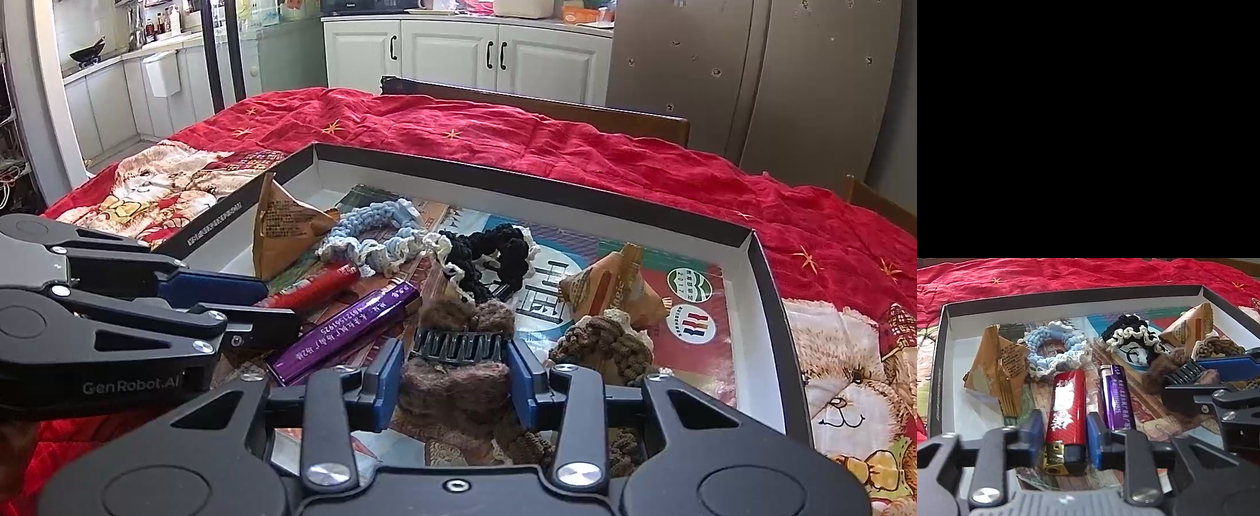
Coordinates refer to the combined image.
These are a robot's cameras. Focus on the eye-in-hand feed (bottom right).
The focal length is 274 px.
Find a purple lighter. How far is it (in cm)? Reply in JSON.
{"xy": [1116, 398], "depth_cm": 18.5}
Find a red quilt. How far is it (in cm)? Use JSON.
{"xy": [1034, 275], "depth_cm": 40.8}
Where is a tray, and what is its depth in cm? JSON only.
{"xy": [944, 352], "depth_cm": 20.3}
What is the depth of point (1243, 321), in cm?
27.5
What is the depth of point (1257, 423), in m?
0.098
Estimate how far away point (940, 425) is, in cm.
14.4
